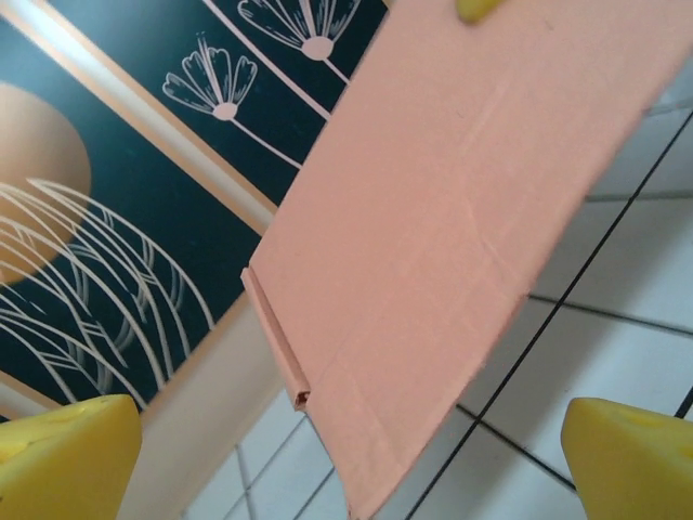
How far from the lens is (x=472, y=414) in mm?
291

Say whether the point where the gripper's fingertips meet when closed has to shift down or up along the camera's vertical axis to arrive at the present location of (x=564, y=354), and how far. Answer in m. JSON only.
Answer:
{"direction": "down", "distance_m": 0.024}

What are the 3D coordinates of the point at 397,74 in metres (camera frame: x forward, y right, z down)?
(0.161, 0.020, -0.071)

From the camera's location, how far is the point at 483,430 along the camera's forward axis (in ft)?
0.91

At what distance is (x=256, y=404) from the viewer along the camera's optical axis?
0.57 m

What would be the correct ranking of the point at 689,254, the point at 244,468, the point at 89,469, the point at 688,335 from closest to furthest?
the point at 89,469, the point at 688,335, the point at 689,254, the point at 244,468

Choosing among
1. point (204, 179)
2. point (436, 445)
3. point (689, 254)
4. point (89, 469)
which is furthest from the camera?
point (204, 179)

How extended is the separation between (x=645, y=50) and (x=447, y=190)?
5.1cm

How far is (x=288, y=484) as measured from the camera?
0.40 m

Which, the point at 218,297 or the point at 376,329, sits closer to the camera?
the point at 376,329

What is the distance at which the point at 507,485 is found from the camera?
0.24 m

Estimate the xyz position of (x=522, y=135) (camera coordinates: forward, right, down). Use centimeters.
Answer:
(10.3, 4.3, -3.1)

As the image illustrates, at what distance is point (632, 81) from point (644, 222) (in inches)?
9.89

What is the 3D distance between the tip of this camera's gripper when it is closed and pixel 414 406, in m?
0.02

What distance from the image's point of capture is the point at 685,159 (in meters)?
0.30

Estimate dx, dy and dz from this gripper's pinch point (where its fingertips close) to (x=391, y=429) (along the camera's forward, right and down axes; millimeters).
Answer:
(8, 10, 6)

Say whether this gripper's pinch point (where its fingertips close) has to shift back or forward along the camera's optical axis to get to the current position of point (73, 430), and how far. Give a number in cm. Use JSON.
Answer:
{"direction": "back", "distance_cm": 2.0}

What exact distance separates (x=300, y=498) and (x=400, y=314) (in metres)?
0.33

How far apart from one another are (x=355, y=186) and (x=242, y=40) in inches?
18.52

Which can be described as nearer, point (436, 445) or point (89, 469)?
point (89, 469)

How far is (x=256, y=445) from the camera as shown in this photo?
19.60 inches

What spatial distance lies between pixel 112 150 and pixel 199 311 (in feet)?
0.72

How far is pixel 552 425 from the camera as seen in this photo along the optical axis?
243 millimetres

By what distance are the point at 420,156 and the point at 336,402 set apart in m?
0.08

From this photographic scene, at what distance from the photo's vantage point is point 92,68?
0.48 metres

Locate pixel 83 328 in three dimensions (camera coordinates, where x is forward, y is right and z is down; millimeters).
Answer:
(506, -310, 79)

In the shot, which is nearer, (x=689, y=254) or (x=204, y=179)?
(x=689, y=254)
